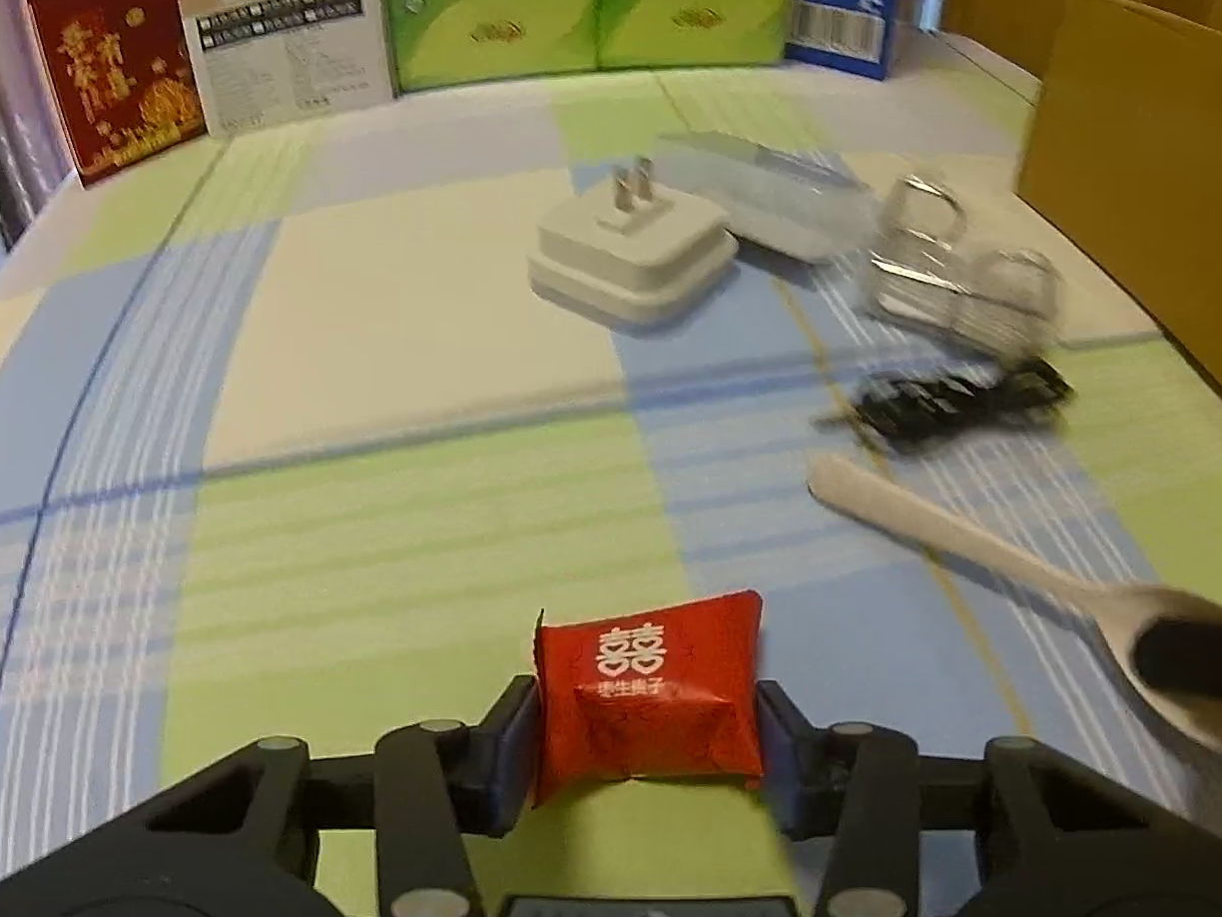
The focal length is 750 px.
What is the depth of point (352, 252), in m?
0.29
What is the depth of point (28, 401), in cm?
23.7
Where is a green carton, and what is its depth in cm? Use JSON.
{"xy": [522, 21], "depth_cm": 39.3}
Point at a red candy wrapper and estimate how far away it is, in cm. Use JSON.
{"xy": [650, 692], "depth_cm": 14.0}
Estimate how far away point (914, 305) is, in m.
0.26
